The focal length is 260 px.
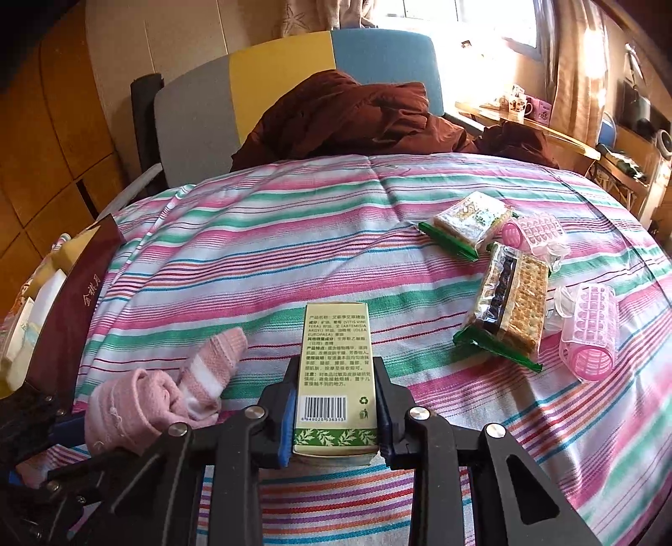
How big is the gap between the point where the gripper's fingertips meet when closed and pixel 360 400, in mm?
41

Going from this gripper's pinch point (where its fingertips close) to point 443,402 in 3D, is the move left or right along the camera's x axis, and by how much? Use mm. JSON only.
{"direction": "right", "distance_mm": 53}

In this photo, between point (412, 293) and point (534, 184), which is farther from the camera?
point (534, 184)

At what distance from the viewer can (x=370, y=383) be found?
9.4 centimetres

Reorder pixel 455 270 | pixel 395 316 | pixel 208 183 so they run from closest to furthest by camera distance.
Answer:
pixel 395 316 → pixel 455 270 → pixel 208 183

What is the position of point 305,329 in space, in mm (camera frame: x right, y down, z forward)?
(-13, 15, 113)

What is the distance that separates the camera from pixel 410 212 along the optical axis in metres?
0.24

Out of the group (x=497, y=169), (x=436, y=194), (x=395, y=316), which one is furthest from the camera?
(x=497, y=169)

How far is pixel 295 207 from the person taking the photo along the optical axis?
265 mm

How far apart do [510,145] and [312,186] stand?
1.357 feet

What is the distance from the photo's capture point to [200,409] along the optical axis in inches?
3.97

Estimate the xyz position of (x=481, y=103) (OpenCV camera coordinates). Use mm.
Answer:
(647, -849, 768)

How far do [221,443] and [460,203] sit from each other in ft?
0.82

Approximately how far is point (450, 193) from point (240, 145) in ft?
2.72

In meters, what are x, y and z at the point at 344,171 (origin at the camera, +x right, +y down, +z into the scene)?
(0.012, -0.165, 0.317)

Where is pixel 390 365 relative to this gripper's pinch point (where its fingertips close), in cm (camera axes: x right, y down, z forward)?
(2.9, 0.2, 0.6)

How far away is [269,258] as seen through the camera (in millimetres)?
211

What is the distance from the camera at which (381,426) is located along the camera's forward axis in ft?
0.26

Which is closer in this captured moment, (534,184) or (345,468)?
(345,468)

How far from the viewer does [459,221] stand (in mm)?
196

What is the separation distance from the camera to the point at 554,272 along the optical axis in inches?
6.59

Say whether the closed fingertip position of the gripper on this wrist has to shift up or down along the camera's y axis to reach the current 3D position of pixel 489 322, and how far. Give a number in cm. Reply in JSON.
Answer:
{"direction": "up", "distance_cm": 2.2}

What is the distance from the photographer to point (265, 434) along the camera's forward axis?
71mm

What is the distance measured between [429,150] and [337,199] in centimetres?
20.4

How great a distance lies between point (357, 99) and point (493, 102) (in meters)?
1.04

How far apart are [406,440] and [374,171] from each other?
324 mm

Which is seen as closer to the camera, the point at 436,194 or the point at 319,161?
the point at 436,194
